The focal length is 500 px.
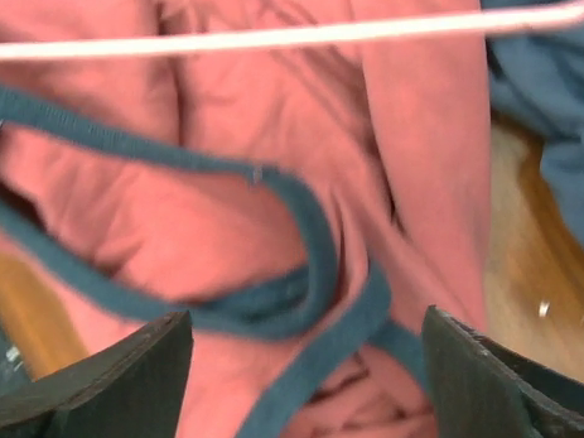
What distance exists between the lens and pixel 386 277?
0.689 feet

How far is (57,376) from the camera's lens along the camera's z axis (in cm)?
9.1

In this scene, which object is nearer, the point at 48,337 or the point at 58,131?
the point at 58,131

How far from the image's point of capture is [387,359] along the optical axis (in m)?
0.219

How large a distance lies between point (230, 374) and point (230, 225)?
7.1 centimetres

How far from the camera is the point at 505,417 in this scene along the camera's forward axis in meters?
0.083

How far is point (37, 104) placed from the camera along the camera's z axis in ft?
0.622

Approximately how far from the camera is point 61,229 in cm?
21.1

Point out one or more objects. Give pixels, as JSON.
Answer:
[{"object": "hanger wire", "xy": [275, 35]}]

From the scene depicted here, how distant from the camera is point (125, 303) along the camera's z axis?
21.0 centimetres

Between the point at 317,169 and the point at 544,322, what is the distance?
0.148 m

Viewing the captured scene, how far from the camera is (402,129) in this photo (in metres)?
0.209

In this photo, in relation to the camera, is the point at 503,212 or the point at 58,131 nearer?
the point at 58,131

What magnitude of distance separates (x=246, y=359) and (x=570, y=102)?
0.175m

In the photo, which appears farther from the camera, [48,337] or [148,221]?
[48,337]

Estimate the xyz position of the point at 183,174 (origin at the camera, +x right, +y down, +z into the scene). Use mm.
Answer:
(-43, -17, 204)

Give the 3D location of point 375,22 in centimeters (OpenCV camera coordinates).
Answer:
(3.3, -7.7, 19.9)

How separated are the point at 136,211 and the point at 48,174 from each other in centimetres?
3.7
